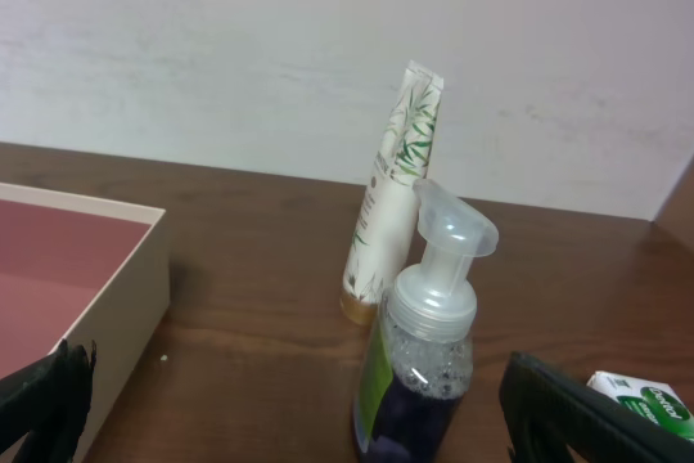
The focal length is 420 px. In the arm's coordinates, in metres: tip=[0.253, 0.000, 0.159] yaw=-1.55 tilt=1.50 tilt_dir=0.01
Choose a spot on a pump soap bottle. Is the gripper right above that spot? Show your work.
Pump soap bottle: pixel (417, 373)
Spot straight below the gripper: below the picture
Error right in the picture ≈ 0.060 m
Error up in the picture ≈ 0.070 m
Picture right, in the arm's axes = (cos(yaw), sin(yaw)) = (cos(-1.55), sin(-1.55)) = (0.021, -1.000)
Picture up, in the arm's axes = (-sin(yaw), cos(yaw)) = (1.000, 0.021)
Move = error right × picture right + error up × picture up = 0.060 × (0.021, -1.000) + 0.070 × (1.000, 0.021) = (0.071, -0.059) m
Goal = tip + move = (0.253, 0.000) + (0.071, -0.059) = (0.324, -0.059) m
Length of the move = √(0.071² + (-0.059)²) = 0.092 m
Lined up (within 0.02 m)? 0.092 ≥ 0.02, so no
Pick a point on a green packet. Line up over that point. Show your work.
Green packet: pixel (645, 396)
Spot straight below the gripper: below the picture
Error right in the picture ≈ 0.251 m
Error up in the picture ≈ 0.130 m
Picture right, in the arm's axes = (cos(yaw), sin(yaw)) = (cos(-1.55), sin(-1.55)) = (0.021, -1.000)
Picture up, in the arm's axes = (-sin(yaw), cos(yaw)) = (1.000, 0.021)
Move = error right × picture right + error up × picture up = 0.251 × (0.021, -1.000) + 0.130 × (1.000, 0.021) = (0.135, -0.248) m
Goal = tip + move = (0.253, 0.000) + (0.135, -0.248) = (0.388, -0.248) m
Length of the move = √(0.135² + (-0.248)²) = 0.282 m
Lined up before moving (within 0.02 m)? 0.282 ≥ 0.02, so no
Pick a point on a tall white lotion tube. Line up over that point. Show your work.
Tall white lotion tube: pixel (384, 225)
Spot straight below the gripper: below the picture
Error right in the picture ≈ 0.070 m
Error up in the picture ≈ 0.206 m
Picture right, in the arm's axes = (cos(yaw), sin(yaw)) = (cos(-1.55), sin(-1.55)) = (0.021, -1.000)
Picture up, in the arm's axes = (-sin(yaw), cos(yaw)) = (1.000, 0.021)
Move = error right × picture right + error up × picture up = 0.070 × (0.021, -1.000) + 0.206 × (1.000, 0.021) = (0.207, -0.066) m
Goal = tip + move = (0.253, 0.000) + (0.207, -0.066) = (0.460, -0.066) m
Length of the move = √(0.207² + (-0.066)²) = 0.217 m
Lined up before moving (within 0.02 m)? 0.217 ≥ 0.02, so no
